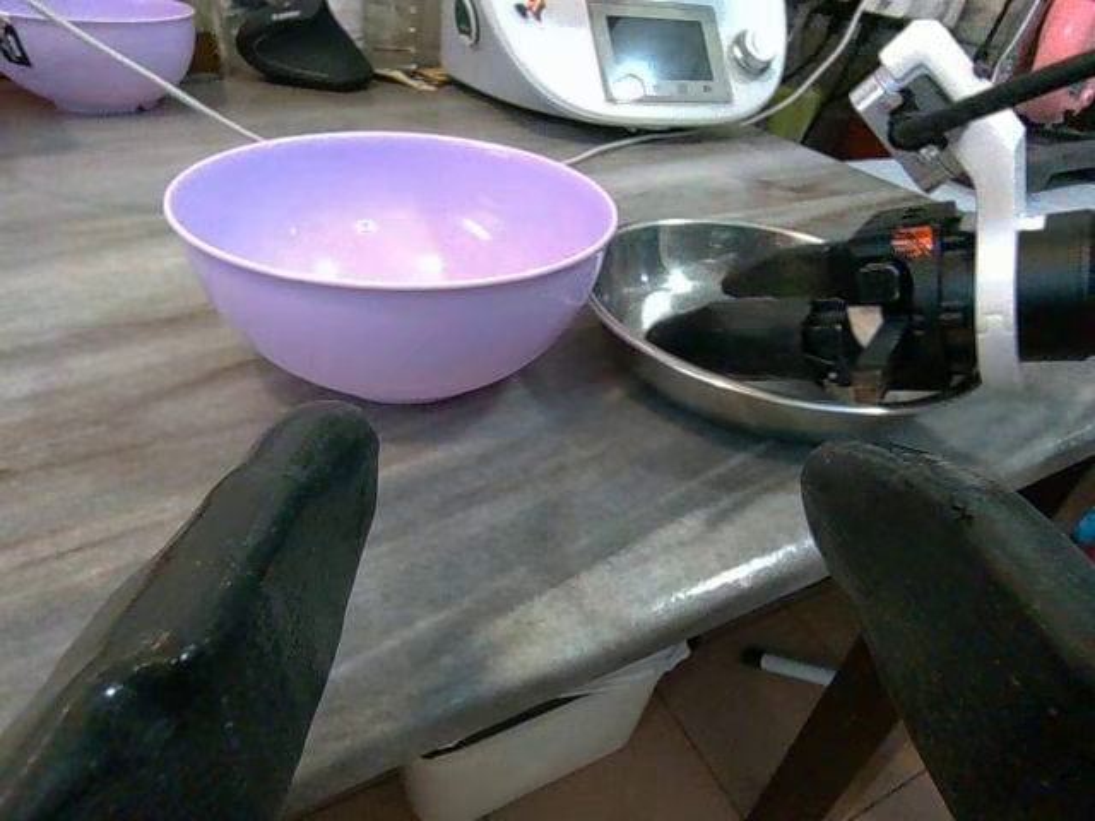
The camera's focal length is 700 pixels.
Question: What's the length of the vector from the bowl to the plate (mm)? Tell me briefly.
Answer: Going straight from the bowl to the plate covers 134 mm.

Question: What's the minimum gripper opening that fits around the bowl (mm)? Tell me briefly.
Answer: The bowl is roughly 118 mm across.

Question: Work out how far the bowl is from the camera's viewpoint. [mm] Tell me briefly.
Answer: Along the camera's viewing axis, the bowl is 290 mm out.

